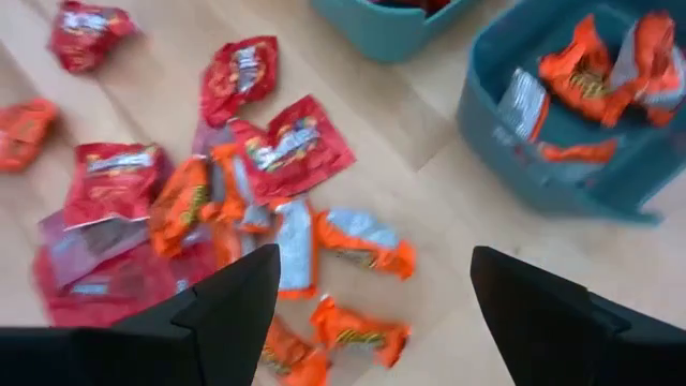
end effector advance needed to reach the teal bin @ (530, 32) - 18.4 cm
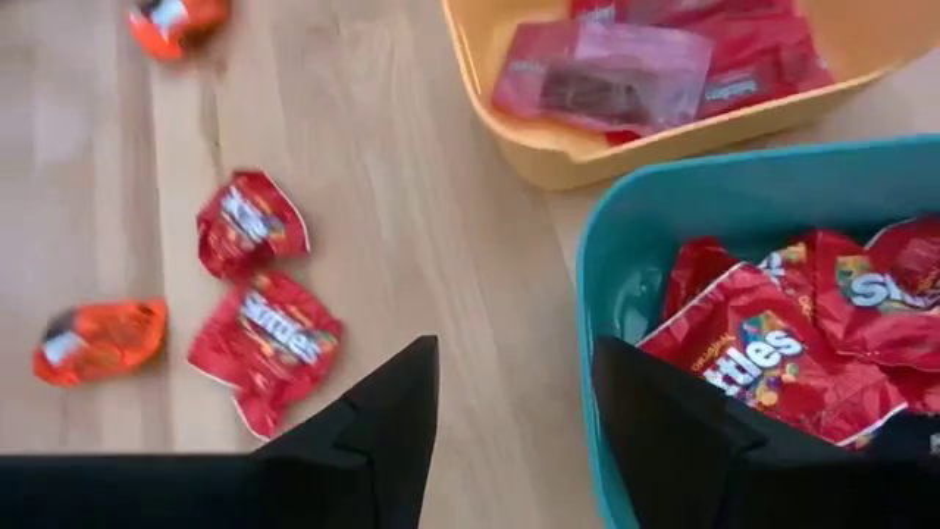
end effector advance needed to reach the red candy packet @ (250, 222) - 16.3 cm
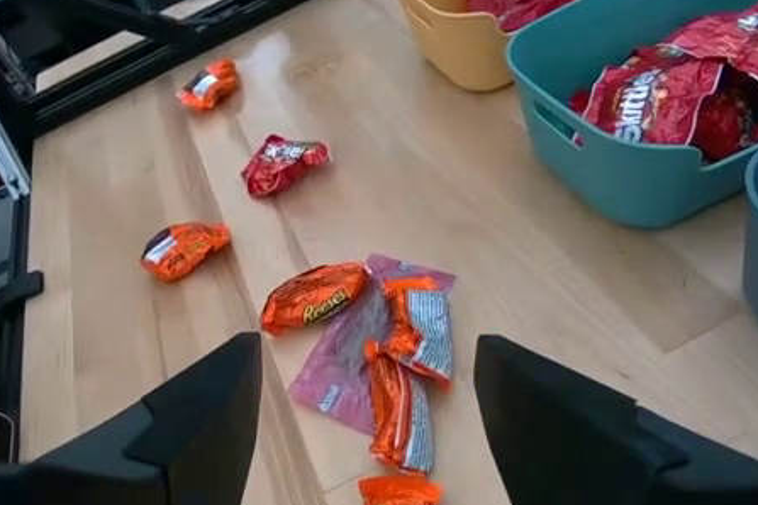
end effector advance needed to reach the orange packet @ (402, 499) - 10.5 cm
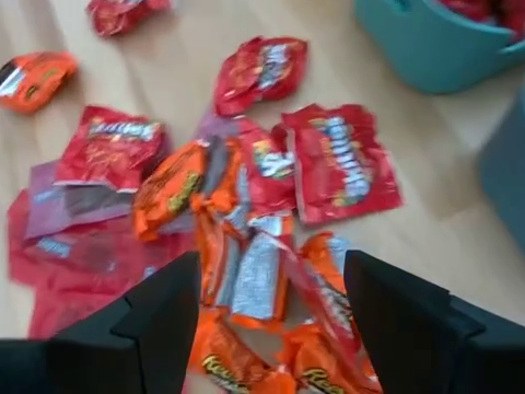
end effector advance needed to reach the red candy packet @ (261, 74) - 18.0 cm
